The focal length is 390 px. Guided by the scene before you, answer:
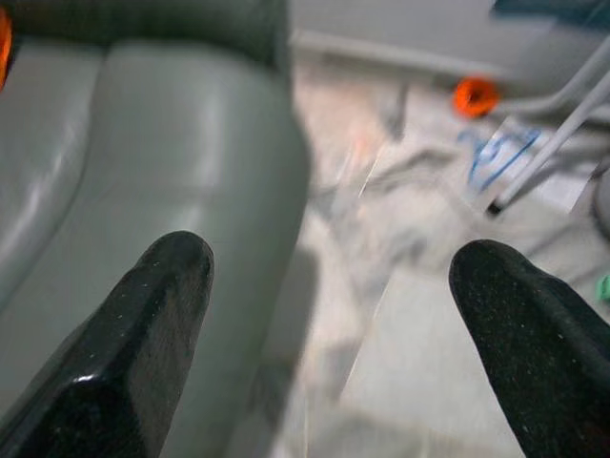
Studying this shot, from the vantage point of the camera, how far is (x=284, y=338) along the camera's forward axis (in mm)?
771

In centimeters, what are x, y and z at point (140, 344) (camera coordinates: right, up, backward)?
(-2.6, -1.8, -6.0)

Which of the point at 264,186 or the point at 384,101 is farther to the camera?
the point at 384,101

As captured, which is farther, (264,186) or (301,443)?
(301,443)

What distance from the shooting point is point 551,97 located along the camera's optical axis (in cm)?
78.7

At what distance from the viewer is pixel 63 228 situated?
1.359ft

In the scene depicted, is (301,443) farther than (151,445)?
Yes

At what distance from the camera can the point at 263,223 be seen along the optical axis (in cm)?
42.1

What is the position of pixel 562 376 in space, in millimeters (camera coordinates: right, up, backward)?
(41, -24, -62)

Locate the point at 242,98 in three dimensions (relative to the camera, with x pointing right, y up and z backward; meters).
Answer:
(-0.074, 0.142, -0.441)

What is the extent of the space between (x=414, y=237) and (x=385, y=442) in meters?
0.405

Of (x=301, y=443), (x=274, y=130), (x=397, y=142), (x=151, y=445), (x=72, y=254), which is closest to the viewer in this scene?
(x=151, y=445)

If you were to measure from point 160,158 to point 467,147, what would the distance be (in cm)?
77.5

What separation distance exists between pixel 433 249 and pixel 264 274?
523mm

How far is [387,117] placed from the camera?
39.34 inches

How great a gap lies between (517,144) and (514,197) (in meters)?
0.154

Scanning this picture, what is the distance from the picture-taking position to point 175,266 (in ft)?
0.263

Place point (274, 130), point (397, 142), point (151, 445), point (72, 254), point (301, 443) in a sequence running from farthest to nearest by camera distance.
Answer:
point (397, 142), point (301, 443), point (274, 130), point (72, 254), point (151, 445)

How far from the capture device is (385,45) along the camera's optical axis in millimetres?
963

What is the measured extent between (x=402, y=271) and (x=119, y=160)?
23.20 inches

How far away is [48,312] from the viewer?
1.169ft

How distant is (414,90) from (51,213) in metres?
0.899

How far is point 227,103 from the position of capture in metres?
0.434
